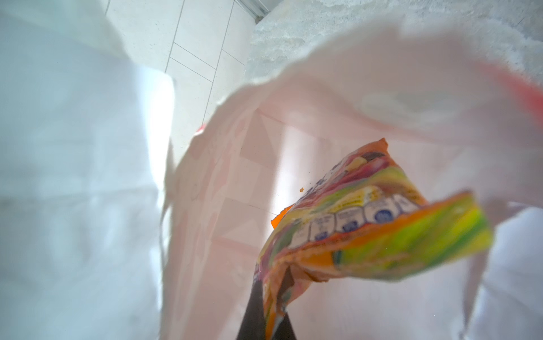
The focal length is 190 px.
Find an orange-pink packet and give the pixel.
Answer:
(367,224)

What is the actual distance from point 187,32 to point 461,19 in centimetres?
56.1

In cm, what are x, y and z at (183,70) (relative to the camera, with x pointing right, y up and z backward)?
(-21.7, 28.1, -51.9)

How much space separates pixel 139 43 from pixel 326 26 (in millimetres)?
428

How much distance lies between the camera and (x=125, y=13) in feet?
1.42

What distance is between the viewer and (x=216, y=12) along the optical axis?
546 mm

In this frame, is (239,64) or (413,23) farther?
(239,64)

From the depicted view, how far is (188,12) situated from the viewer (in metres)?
0.51

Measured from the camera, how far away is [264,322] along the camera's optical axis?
66 millimetres

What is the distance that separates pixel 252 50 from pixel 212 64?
0.417ft

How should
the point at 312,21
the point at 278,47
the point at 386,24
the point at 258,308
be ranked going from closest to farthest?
the point at 258,308 → the point at 386,24 → the point at 312,21 → the point at 278,47

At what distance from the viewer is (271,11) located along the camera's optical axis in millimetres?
528

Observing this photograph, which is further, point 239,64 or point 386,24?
point 239,64

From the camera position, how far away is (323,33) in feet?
1.12

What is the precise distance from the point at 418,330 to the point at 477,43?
25.3 cm

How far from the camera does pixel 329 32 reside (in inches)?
13.01

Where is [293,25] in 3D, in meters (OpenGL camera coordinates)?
(0.070, 0.323, -0.423)

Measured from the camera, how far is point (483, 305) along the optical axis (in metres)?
0.14
